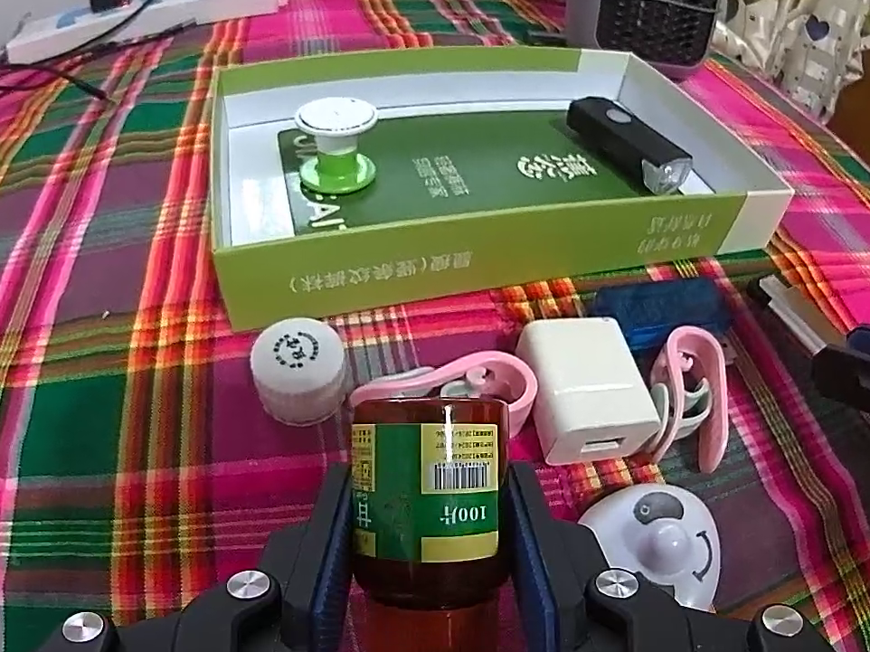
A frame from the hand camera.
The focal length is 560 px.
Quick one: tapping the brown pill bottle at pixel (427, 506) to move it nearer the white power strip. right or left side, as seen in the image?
Right.
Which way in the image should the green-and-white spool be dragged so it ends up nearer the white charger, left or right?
Right.
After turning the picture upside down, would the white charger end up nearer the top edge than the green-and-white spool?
Yes.
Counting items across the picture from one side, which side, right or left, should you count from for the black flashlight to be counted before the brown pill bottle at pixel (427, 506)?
Right.
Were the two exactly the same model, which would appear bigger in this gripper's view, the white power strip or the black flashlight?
The black flashlight.
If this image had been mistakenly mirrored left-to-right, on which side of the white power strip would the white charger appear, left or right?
Left.
